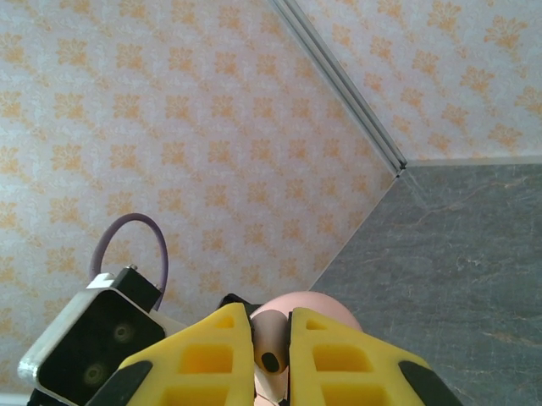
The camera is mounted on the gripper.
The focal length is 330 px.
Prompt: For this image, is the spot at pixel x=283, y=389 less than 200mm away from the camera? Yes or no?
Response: yes

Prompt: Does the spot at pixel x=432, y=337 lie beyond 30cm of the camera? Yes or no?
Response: yes

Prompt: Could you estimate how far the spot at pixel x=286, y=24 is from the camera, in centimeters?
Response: 74.4

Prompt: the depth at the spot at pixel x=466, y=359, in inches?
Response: 16.2

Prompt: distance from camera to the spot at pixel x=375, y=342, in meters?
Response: 0.071

